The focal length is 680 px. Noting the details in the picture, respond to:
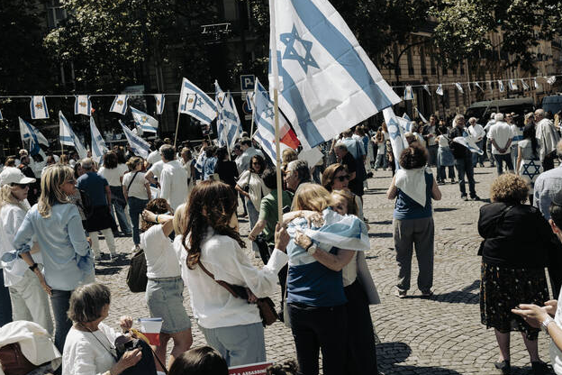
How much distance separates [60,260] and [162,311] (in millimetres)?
875

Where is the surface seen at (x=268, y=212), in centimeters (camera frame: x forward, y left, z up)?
(659, 12, -24)

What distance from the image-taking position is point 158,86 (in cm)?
4214

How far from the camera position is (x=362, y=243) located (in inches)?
164

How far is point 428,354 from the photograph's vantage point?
19.2 ft

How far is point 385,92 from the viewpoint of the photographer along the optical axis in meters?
4.46

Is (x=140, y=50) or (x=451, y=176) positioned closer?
(x=451, y=176)

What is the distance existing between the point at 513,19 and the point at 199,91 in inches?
712

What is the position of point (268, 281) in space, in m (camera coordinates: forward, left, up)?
(3.88, 0.07, -0.53)

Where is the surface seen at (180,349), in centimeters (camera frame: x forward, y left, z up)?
(524, 77, -124)

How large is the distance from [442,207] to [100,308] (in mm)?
11005

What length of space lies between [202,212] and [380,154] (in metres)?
21.1

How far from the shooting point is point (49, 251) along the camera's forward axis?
206 inches

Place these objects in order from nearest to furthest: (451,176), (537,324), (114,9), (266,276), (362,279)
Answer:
1. (537,324)
2. (266,276)
3. (362,279)
4. (451,176)
5. (114,9)

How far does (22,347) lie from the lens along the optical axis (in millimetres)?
4530

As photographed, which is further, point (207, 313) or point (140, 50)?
point (140, 50)

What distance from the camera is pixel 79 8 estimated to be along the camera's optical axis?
30.0 m

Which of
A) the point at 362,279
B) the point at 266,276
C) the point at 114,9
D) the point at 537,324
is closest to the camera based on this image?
the point at 537,324

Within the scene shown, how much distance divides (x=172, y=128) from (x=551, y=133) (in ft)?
105

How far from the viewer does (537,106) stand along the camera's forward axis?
41009mm

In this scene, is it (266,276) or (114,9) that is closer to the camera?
(266,276)

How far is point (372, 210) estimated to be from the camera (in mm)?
14458

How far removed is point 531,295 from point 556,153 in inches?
71.3
